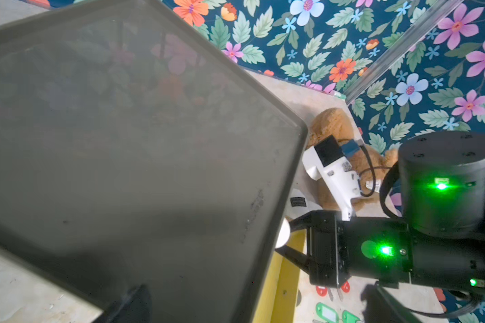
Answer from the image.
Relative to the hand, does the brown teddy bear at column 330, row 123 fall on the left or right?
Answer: Right, I think.
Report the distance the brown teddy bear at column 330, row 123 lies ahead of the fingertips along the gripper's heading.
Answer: Approximately 0.414 meters.
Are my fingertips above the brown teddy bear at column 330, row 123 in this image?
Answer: No.
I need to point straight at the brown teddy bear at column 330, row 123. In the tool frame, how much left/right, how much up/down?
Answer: You'd move 0.151 meters to the right and 0.049 meters down.
